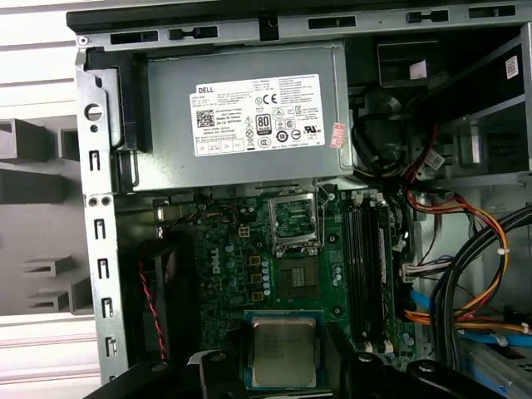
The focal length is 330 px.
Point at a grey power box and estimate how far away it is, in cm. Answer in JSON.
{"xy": [258, 114], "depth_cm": 19.4}
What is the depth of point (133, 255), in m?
0.200
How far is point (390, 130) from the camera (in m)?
0.346
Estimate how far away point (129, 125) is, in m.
0.183
